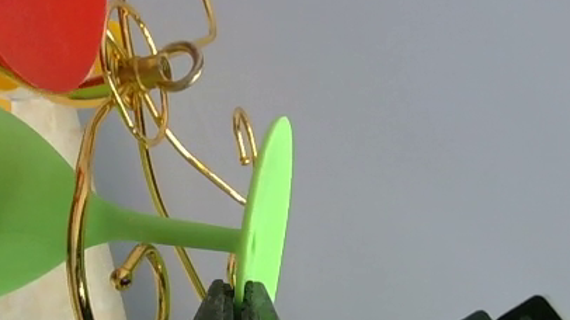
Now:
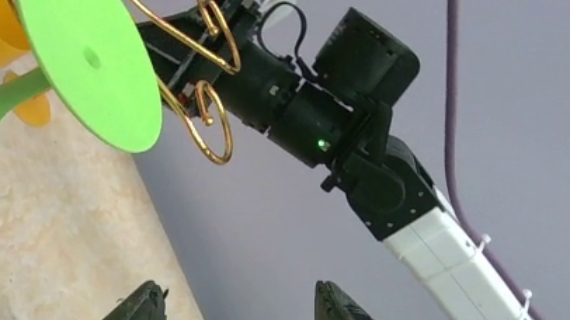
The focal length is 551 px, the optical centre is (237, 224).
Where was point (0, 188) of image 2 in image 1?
out of view
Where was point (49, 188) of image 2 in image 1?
out of view
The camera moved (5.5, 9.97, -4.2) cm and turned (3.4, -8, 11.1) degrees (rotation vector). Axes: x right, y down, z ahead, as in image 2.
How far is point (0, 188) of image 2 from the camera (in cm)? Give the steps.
In image 1: out of view, so can't triangulate
Depth ~ 59.5 cm
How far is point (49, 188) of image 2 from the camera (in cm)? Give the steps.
In image 1: out of view, so can't triangulate
Depth ~ 66.6 cm
